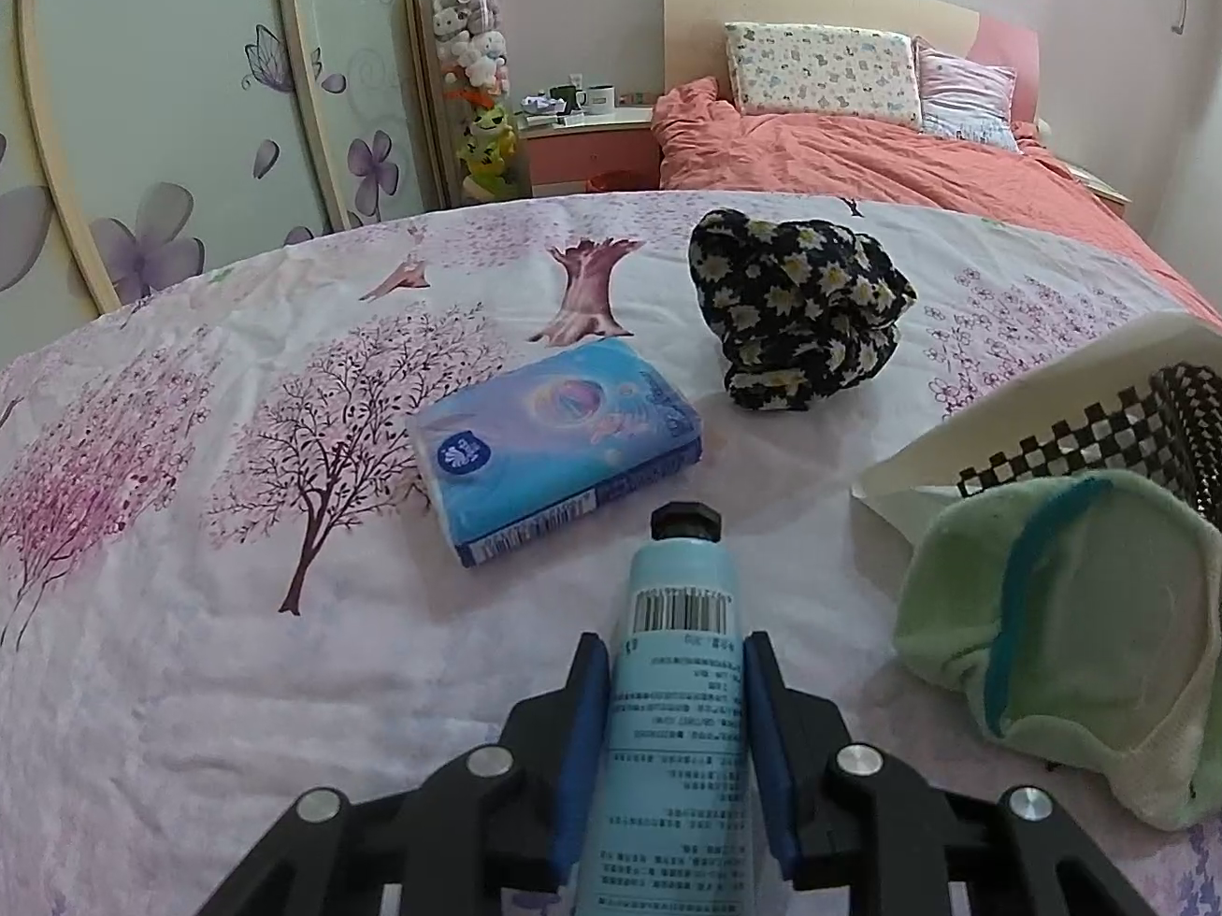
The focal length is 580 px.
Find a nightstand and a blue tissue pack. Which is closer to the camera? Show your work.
Nightstand: at (564, 156), depth ≈ 145.5 cm
Blue tissue pack: at (527, 451), depth ≈ 13.9 cm
Comparison: 13.9 < 145.5
Closer: blue tissue pack
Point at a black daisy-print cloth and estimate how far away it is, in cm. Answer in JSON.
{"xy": [802, 304], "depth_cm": 14.5}
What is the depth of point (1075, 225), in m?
1.041
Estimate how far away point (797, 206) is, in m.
0.297
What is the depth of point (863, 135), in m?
1.295
